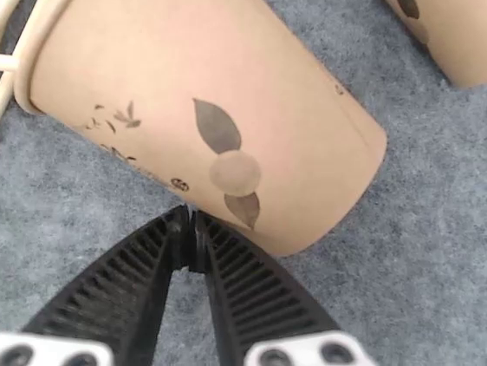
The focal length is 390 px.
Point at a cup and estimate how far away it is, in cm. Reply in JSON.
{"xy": [200, 107], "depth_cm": 10.2}
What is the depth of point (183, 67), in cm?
10.0
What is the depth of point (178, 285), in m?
0.142
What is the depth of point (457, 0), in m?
0.138
